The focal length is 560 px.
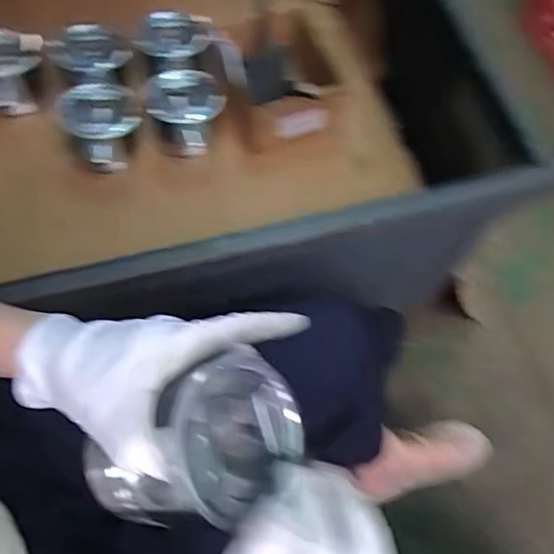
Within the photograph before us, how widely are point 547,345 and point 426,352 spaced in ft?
0.946

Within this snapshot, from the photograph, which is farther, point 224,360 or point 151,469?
point 224,360

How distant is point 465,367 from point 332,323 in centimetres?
79.6

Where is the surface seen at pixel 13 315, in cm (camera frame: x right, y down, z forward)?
(-17.5, 2.5, 37.0)

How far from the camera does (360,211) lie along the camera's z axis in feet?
1.867

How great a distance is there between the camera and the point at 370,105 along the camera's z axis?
0.871 m

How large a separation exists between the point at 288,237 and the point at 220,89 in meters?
0.342

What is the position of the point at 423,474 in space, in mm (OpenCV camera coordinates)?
(234, 317, 895)

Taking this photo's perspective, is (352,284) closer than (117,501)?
No

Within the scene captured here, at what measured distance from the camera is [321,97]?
0.814 metres

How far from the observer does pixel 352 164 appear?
859 millimetres

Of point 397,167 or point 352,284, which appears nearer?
point 352,284

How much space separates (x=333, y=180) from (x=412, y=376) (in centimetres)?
51.7

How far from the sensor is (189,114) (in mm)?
776

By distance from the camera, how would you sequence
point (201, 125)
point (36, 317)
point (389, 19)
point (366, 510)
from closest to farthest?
point (366, 510), point (36, 317), point (201, 125), point (389, 19)

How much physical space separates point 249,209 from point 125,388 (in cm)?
58.9

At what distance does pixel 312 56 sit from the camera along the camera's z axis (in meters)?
0.893

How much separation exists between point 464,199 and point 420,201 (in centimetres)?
4.9

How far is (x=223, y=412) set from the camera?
0.382 metres

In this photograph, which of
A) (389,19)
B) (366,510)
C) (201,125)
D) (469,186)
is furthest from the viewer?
(389,19)

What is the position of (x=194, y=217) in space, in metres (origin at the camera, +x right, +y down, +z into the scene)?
(-0.129, -0.093, 0.876)

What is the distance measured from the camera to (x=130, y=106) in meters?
0.758

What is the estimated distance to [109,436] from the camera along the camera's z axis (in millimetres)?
304
